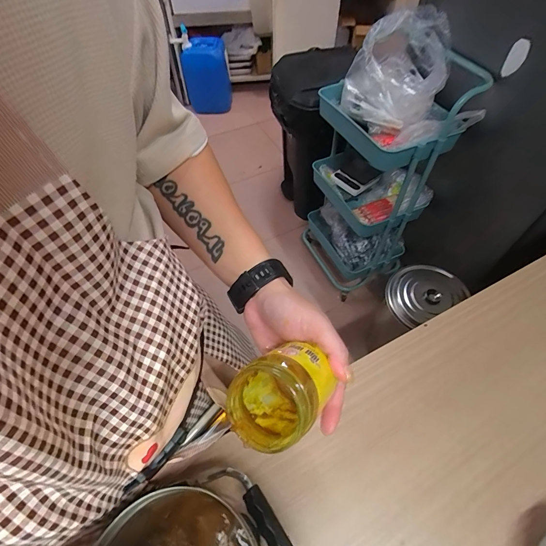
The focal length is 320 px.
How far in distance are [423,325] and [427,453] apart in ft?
0.58

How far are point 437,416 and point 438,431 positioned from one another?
0.02 m

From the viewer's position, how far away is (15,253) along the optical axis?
0.17 meters

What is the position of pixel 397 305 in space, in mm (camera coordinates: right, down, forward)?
(392, 101, 1010)

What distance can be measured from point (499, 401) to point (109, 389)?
470 mm

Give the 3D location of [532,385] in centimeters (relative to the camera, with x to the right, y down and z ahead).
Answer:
(35.2, 15.3, 43.6)

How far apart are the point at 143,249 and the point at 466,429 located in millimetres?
444

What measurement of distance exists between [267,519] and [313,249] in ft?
4.29

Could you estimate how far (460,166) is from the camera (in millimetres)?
1096

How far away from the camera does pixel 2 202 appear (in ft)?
0.51

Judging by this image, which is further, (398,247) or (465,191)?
(398,247)

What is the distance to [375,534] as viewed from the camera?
354mm

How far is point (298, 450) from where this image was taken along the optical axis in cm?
40.3

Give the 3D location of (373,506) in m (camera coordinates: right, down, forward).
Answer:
(0.115, 0.267, 0.368)

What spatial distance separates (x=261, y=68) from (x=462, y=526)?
109.05 inches

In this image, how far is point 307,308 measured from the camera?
0.962 ft

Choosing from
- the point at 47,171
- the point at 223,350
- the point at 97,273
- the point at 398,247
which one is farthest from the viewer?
the point at 398,247

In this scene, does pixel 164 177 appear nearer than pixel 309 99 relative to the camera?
Yes

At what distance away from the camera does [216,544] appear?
0.32 m

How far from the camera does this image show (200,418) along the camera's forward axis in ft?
1.24

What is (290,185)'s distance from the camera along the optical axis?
5.538 feet

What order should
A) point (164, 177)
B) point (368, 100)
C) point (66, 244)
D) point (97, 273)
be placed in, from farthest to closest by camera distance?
point (368, 100) > point (164, 177) > point (97, 273) > point (66, 244)

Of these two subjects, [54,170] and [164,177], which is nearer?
[54,170]
